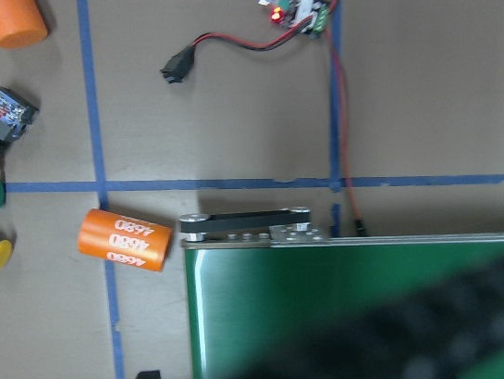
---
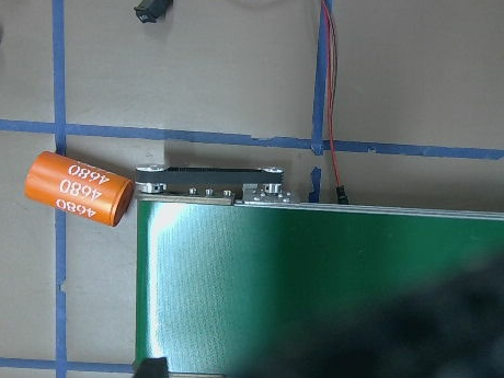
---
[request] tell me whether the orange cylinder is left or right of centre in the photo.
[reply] left
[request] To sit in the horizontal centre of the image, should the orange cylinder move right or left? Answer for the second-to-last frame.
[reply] right
